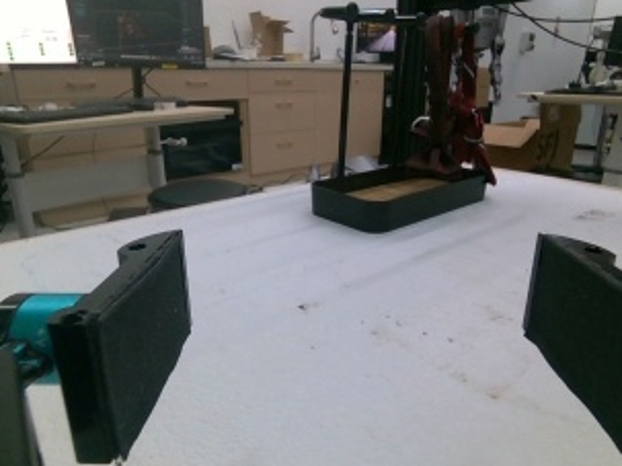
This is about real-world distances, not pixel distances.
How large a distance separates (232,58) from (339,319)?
2857mm

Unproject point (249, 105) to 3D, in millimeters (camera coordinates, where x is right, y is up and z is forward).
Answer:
(-396, 818, 2873)

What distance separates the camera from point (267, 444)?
0.173m

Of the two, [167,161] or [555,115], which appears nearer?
[555,115]

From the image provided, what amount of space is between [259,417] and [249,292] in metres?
0.115

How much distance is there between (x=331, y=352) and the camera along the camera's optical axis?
0.230 m

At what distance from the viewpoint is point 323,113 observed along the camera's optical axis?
10.618ft

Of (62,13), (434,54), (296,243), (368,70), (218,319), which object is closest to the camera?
(218,319)

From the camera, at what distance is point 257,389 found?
203 mm

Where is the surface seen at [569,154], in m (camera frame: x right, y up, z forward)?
(1.281, 0.387, 2.188)

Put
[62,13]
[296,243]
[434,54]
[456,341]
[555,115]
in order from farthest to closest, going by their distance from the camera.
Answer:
[555,115]
[62,13]
[434,54]
[296,243]
[456,341]

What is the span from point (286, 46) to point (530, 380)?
11.379 ft

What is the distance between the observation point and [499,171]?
0.652 metres

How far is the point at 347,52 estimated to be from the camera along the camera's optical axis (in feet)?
1.453

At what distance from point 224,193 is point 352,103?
84.64 inches

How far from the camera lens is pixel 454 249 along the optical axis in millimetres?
365

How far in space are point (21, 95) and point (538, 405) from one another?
8.334 ft

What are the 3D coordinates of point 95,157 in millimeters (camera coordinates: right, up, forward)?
(-978, 345, 2023)

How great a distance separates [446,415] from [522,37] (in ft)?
15.266

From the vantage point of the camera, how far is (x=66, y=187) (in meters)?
1.843

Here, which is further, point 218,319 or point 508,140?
point 508,140

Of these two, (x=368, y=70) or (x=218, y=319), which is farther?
(x=368, y=70)

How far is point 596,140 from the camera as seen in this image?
3.342 m
